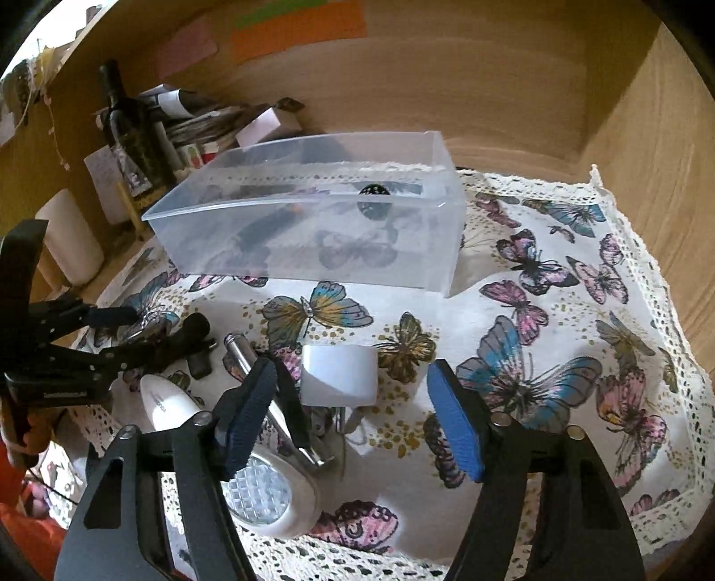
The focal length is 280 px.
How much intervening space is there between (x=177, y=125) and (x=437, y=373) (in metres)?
0.438

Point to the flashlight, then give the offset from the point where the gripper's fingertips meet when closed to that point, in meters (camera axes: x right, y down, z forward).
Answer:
(250, 483), offset (-0.044, 0.043, -0.037)

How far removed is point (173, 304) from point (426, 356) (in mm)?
216

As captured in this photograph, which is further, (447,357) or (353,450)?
(447,357)

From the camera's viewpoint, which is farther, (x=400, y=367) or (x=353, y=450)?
(x=400, y=367)

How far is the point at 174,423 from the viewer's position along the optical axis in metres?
0.115

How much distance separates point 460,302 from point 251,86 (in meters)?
0.434

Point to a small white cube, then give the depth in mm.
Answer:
(338, 376), 118 mm

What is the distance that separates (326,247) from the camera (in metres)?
0.183

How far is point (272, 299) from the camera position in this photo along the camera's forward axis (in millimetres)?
203

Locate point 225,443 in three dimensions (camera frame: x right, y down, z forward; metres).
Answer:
(-0.035, 0.041, 0.064)

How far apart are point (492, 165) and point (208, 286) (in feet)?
1.321

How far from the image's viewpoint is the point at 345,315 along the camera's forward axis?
185 millimetres

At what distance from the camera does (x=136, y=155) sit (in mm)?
247

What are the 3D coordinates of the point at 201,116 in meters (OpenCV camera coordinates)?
(-0.207, -0.249, 0.283)

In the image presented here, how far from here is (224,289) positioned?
8.63 inches

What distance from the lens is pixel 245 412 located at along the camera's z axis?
0.257 ft

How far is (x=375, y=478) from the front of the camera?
0.114 meters

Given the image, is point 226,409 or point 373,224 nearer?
point 226,409
